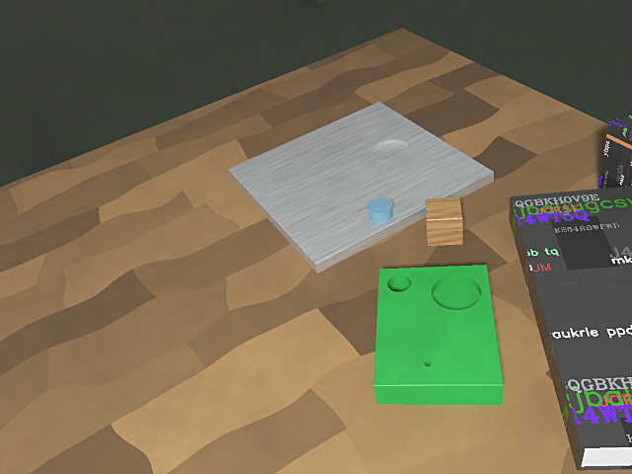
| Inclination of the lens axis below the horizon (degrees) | 40 |
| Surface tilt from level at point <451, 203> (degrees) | 0 |
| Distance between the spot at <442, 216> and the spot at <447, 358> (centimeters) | 14.3 |
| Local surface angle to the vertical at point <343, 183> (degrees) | 90 |
